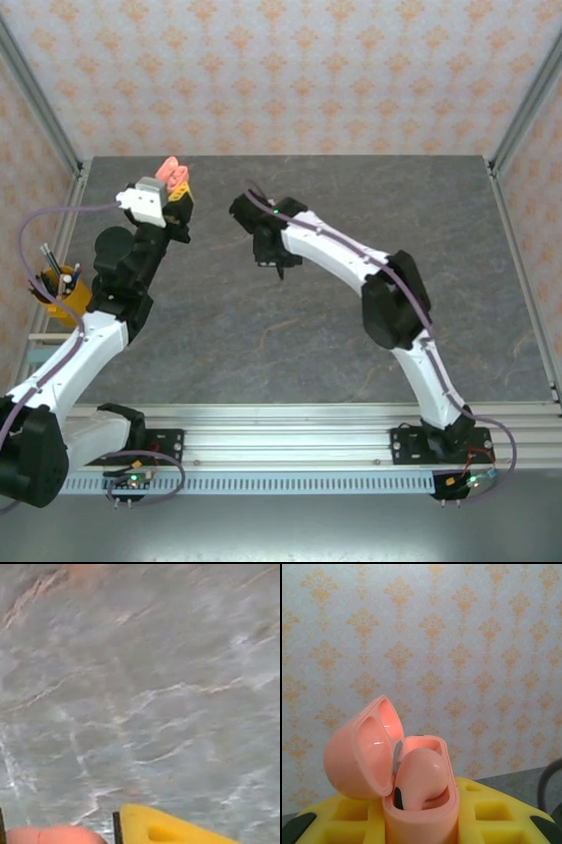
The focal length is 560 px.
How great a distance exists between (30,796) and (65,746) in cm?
1.9

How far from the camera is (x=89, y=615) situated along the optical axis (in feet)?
0.536

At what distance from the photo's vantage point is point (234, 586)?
0.168 m

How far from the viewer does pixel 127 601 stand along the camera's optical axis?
0.539 feet

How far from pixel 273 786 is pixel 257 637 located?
4.6cm

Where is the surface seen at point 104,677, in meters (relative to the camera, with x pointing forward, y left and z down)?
(0.168, 0.011, -0.008)

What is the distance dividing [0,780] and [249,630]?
87 mm

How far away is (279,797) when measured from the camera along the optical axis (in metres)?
0.184

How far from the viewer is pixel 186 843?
8.1 cm

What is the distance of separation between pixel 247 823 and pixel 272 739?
0.027 metres

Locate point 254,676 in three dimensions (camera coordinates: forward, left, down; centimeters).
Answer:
(17.5, -3.4, -0.9)

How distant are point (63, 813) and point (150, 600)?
0.229ft

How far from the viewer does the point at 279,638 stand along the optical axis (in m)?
0.174

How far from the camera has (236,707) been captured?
0.578 feet

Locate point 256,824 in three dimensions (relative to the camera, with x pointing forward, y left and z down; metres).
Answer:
(0.185, -0.035, 0.036)

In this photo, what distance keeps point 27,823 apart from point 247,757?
0.070 meters

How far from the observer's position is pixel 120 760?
0.174m

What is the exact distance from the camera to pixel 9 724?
0.546 ft
